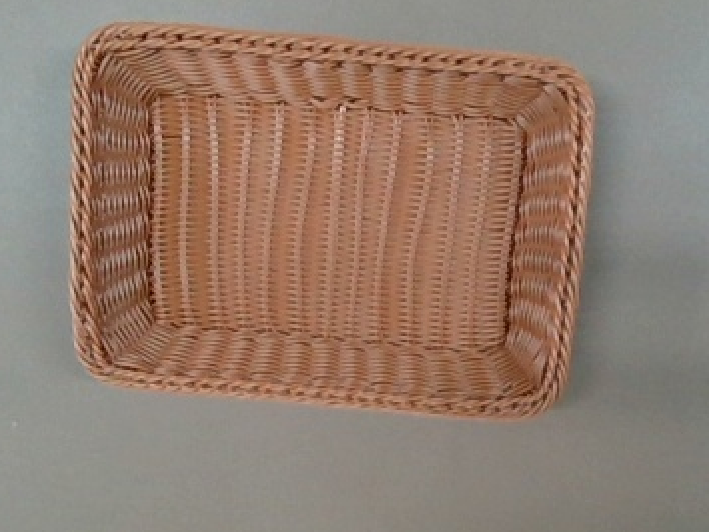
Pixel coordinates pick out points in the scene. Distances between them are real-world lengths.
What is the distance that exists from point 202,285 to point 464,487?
25.5cm

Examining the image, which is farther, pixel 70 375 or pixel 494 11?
pixel 70 375

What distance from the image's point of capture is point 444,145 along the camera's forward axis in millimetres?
568

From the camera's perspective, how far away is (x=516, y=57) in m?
0.50

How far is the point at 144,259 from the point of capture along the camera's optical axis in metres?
0.59

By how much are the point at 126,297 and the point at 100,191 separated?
8.1cm

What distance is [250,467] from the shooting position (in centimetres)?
60.2

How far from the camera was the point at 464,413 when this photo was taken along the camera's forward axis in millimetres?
530

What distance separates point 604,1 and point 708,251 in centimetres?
19.7

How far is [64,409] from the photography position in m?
0.61

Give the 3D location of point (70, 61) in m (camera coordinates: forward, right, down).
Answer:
(0.580, -0.204, -0.147)

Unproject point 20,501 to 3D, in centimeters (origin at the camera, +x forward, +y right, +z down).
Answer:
(61.6, -26.4, 18.7)

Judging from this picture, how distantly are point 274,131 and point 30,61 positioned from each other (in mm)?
183

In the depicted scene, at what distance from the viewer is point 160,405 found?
1.974 ft

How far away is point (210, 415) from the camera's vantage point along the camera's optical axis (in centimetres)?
60.0

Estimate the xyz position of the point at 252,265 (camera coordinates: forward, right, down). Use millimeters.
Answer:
(587, -76, 0)

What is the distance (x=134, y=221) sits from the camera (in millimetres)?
577

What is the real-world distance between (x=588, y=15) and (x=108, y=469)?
49.7 cm

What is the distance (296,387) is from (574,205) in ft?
0.74
